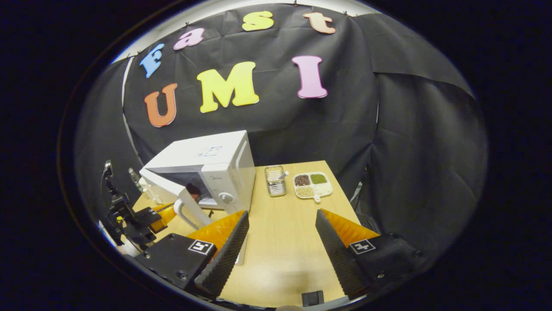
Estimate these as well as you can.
| true distance the spot at pixel (267, 79) to the food at pixel (193, 190) (m) | 0.725 |
| more distant of the table at pixel (284, 242) / the spot at pixel (324, 86) | spot at pixel (324, 86) |
| the food at pixel (193, 190) z-depth (m) | 0.514 |
| more distant of the spot at pixel (188, 157) / the spot at pixel (267, 79) | spot at pixel (267, 79) |
| 3D distance between the table at pixel (284, 242) and the spot at pixel (188, 157) (m) | 0.447 |
| depth reading for the spot at pixel (369, 138) (m) | 0.748 |
| depth order the spot at pixel (318, 197) vs the spot at pixel (269, 138) - farther | spot at pixel (269, 138) |
